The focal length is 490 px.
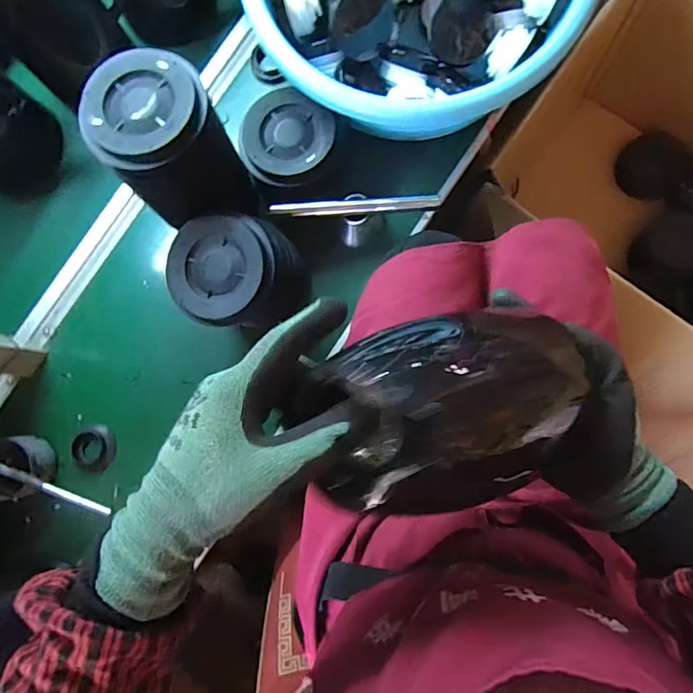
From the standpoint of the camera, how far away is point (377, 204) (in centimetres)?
56.4

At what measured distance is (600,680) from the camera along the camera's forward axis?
205 millimetres

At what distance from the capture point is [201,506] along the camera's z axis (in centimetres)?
25.1

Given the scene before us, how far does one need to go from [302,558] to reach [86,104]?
1.611 feet

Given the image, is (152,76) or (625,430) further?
(152,76)

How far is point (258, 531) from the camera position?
49.06 inches

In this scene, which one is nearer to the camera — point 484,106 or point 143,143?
point 143,143

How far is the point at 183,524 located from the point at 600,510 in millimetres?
283

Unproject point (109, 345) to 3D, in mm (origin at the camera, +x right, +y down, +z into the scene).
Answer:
(-305, -1, 629)

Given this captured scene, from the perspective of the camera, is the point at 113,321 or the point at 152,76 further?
the point at 113,321

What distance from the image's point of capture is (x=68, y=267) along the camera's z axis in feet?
2.053

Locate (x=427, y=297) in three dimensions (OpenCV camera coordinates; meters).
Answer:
(0.085, -0.051, 0.514)

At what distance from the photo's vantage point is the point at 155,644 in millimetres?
260

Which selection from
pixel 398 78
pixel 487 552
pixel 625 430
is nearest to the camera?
pixel 625 430

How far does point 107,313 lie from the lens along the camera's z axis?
0.629 m

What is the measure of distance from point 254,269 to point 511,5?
41.3 cm

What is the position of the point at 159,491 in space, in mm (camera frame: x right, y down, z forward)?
(-99, 77, 259)

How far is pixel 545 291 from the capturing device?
504 millimetres

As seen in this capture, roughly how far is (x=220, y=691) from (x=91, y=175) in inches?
43.82

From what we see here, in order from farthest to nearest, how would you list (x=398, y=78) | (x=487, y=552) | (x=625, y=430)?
(x=398, y=78), (x=487, y=552), (x=625, y=430)

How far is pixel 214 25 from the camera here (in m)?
0.642

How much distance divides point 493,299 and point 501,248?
6.75 inches

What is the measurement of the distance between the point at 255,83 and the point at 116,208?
0.793ft
